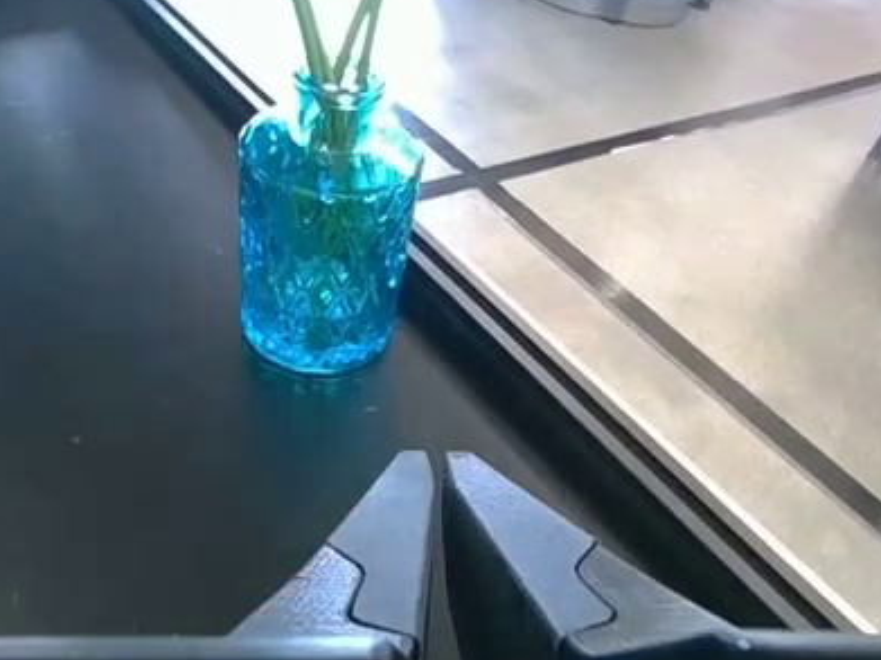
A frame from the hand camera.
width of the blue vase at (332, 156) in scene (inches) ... 2.3
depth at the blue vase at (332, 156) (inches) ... 9.3
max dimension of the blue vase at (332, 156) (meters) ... 0.104
